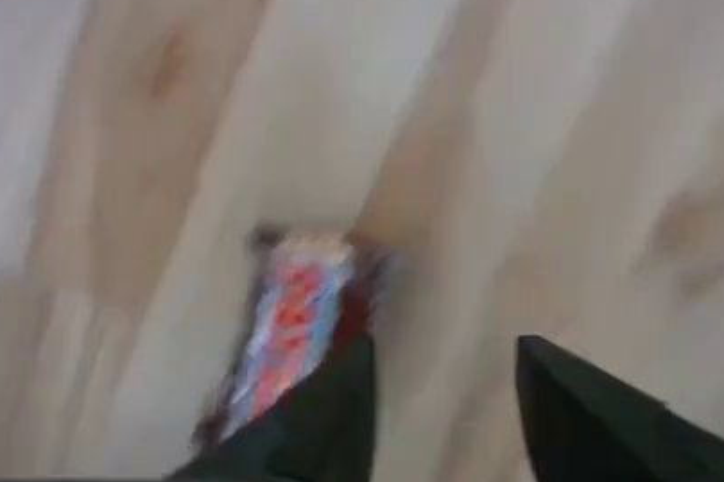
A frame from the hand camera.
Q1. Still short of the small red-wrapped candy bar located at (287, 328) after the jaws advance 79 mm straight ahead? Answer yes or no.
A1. No

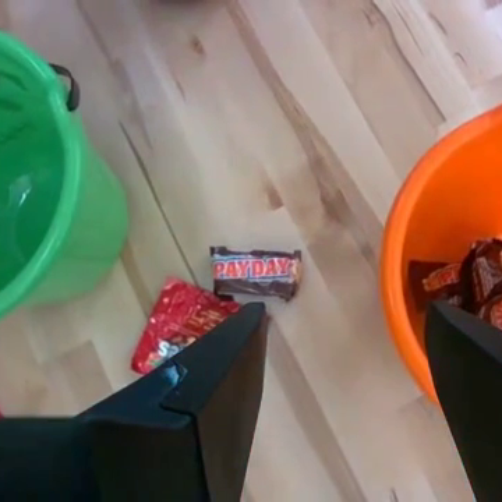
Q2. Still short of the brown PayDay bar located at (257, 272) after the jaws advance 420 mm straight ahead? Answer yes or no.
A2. No

